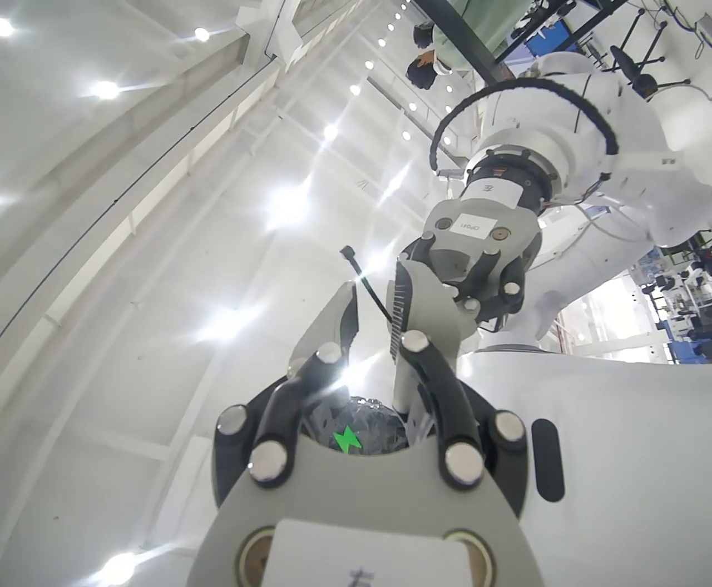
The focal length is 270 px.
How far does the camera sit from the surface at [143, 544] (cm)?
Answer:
217.3 centimeters
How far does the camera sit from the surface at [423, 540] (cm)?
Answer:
4.3 centimeters
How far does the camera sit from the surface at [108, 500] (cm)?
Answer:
217.5 centimeters
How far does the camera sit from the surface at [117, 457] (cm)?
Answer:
233.8 centimeters
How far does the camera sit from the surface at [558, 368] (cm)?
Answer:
30.1 centimeters
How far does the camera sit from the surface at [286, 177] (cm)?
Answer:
420.7 centimeters
